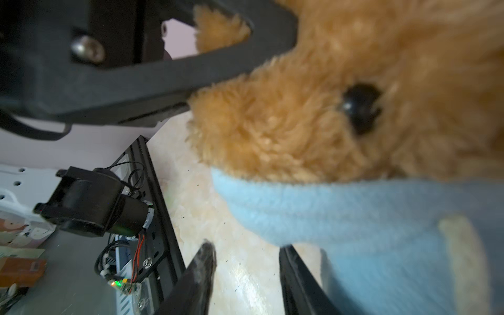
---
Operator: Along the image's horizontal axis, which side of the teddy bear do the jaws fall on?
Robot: left
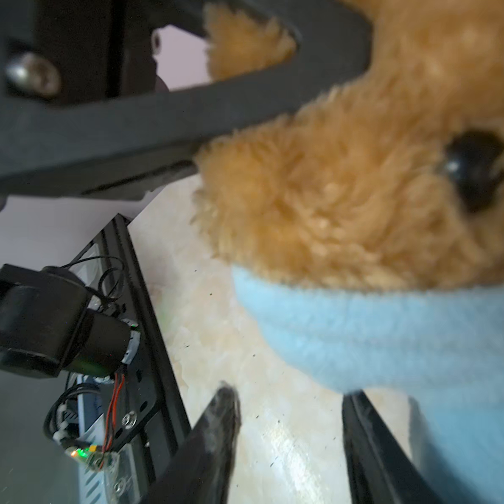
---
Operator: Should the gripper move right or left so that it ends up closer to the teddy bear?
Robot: right
